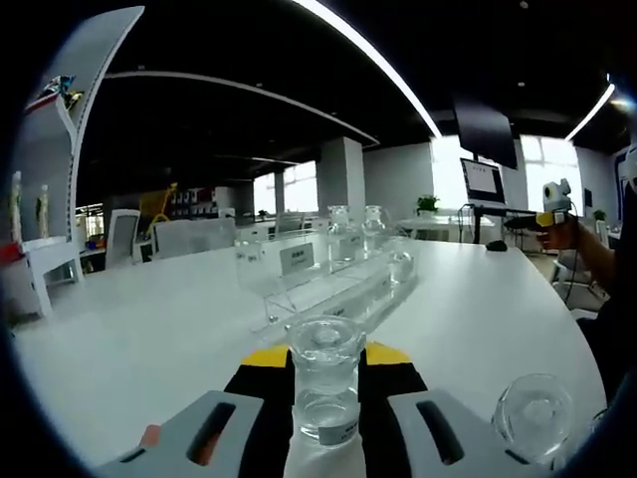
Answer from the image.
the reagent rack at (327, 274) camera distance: 10.7 in
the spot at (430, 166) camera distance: 176.1 in
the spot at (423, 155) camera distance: 178.2 in
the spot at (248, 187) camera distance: 242.6 in
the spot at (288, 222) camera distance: 110.9 in
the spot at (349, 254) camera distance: 12.5 in
